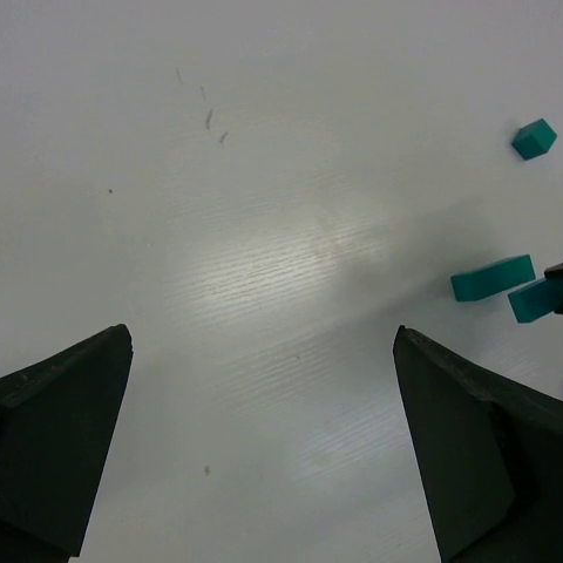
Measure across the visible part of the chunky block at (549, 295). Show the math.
Actual size ≈ 2.6 cm
Edges: (542, 280), (556, 309)
Size in the image = √((556 − 542)² + (309 − 280)²) = 32 px
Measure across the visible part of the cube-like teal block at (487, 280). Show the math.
Actual size ≈ 7.5 cm
Edges: (454, 291), (531, 266)
Size in the image = √((531 − 454)² + (291 − 266)²) = 81 px
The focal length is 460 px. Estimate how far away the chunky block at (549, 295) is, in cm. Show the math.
Depth = focal length × actual size ÷ size in the image = 460 × 2.6 ÷ 32 = 37.4 cm
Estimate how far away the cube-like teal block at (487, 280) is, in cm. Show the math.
Depth = focal length × actual size ÷ size in the image = 460 × 7.5 ÷ 81 = 42.6 cm
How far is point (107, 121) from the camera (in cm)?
32.7
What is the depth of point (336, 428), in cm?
36.7
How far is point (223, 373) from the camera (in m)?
0.339
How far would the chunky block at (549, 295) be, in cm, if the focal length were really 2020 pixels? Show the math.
Depth = focal length × actual size ÷ size in the image = 2020 × 2.6 ÷ 32 = 164.1 cm
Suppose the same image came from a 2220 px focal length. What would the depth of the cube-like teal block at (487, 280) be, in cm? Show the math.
Depth = focal length × actual size ÷ size in the image = 2220 × 7.5 ÷ 81 = 205.6 cm
